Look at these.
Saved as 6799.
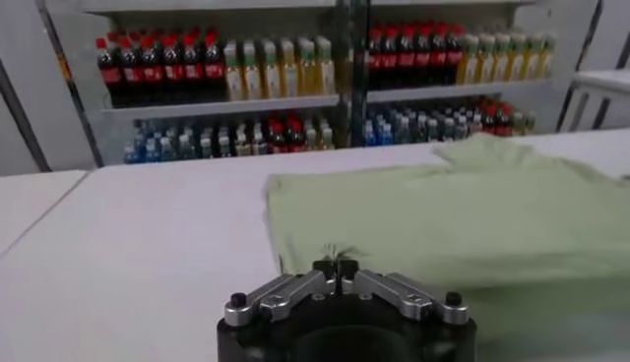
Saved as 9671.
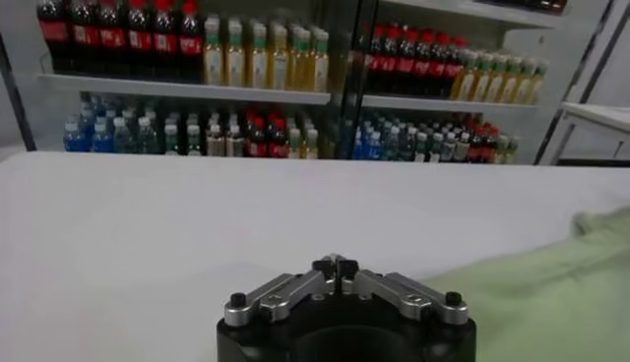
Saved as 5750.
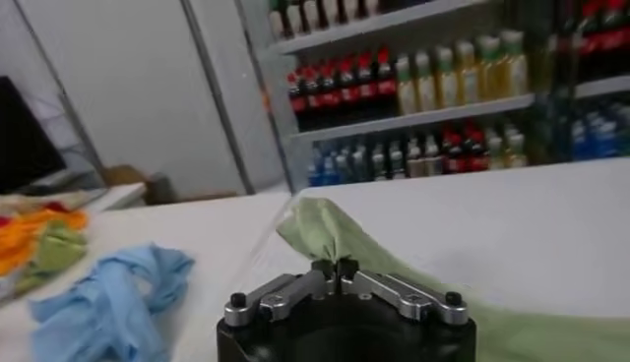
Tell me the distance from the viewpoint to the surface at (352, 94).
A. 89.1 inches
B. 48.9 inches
B
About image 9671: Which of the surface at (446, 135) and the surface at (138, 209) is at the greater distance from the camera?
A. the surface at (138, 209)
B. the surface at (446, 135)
B
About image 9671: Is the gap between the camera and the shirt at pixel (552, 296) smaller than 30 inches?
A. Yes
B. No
A
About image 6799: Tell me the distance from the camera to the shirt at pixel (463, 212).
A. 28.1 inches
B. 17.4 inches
B
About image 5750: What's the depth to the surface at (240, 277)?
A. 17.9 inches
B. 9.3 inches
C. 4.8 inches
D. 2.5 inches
A
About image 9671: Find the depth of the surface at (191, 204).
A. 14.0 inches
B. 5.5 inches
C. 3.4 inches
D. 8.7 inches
A
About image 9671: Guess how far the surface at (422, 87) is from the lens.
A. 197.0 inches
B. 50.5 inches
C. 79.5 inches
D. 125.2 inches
B
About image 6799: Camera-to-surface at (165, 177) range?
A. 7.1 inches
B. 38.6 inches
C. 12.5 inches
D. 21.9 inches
D
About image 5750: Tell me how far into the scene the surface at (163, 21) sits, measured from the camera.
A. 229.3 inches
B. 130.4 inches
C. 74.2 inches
C
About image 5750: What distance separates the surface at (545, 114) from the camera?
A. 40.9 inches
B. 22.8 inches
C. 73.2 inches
A
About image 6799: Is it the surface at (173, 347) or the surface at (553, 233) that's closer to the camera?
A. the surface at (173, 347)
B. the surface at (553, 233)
A
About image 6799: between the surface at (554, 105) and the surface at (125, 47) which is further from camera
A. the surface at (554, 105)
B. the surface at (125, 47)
A
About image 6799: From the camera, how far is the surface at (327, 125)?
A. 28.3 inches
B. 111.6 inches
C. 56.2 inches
C
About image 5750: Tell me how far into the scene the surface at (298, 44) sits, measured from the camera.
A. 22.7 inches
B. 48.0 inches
B
